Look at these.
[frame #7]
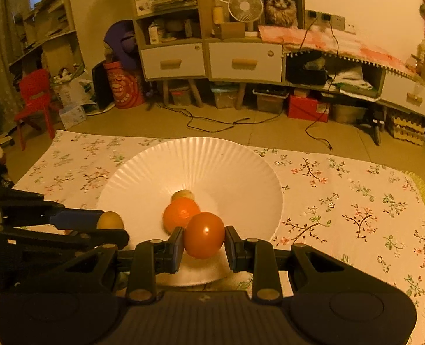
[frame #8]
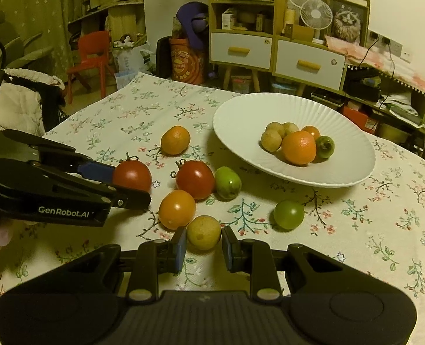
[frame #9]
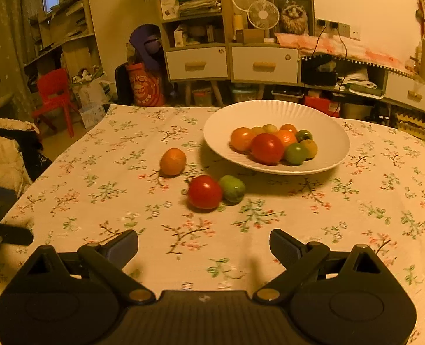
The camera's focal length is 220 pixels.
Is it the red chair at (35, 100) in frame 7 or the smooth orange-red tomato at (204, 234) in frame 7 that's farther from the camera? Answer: red chair
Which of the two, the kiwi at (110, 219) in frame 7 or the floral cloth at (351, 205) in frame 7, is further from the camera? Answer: floral cloth
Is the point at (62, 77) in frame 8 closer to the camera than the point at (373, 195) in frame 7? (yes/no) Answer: no
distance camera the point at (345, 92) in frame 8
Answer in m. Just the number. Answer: 0.915
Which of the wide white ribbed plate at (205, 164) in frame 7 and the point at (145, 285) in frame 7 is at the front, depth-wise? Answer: point at (145, 285) in frame 7
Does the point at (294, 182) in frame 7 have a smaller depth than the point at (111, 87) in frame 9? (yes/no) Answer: yes
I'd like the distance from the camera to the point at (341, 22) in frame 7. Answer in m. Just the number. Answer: 0.838
